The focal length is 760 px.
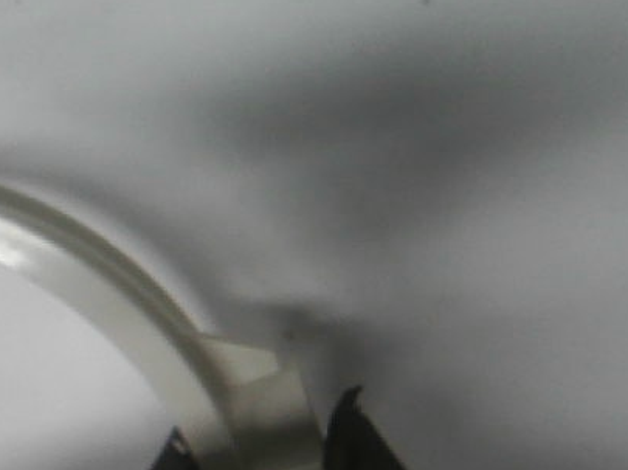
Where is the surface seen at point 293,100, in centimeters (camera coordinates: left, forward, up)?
(0.4, 13.2, 2.3)

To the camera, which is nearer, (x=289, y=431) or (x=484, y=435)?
(x=289, y=431)

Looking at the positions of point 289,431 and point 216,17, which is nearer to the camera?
point 289,431

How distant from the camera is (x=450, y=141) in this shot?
0.434ft

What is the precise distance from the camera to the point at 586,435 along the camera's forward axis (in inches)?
5.31

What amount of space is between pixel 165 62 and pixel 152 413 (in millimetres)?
62

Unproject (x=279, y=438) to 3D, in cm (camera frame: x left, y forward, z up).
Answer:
(0.5, 10.6, -2.9)

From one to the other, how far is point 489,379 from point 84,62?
0.09 metres

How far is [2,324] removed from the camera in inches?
5.26

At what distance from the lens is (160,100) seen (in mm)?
132

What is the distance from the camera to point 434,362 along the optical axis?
13.4 centimetres

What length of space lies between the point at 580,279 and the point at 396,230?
3.2cm

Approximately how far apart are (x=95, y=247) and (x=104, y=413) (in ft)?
0.13

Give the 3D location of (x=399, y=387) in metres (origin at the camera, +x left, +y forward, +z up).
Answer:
(-0.015, 0.134, -0.027)

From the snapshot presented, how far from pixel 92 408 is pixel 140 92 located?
0.06m

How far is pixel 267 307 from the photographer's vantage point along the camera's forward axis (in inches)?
5.25

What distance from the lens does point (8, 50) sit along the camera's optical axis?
0.13 metres

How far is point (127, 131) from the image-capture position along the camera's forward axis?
0.13 m

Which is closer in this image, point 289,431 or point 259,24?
point 289,431

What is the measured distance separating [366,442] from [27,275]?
5.1cm

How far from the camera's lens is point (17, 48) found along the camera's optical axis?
5.16 inches
